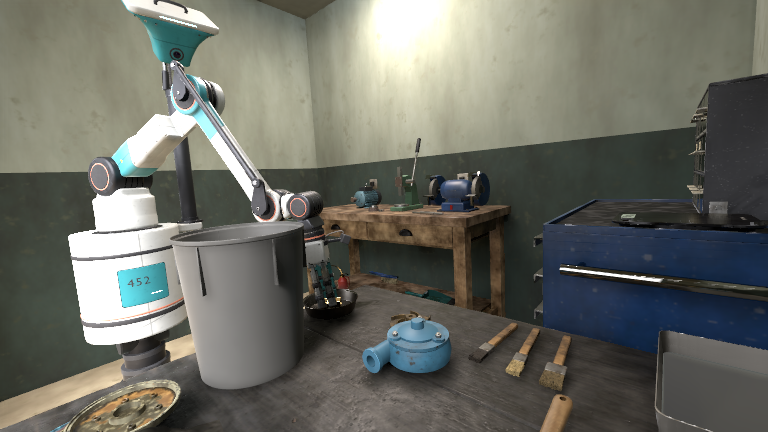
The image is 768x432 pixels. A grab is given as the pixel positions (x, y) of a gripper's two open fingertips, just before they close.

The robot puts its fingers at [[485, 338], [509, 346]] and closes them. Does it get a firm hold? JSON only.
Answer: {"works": true}

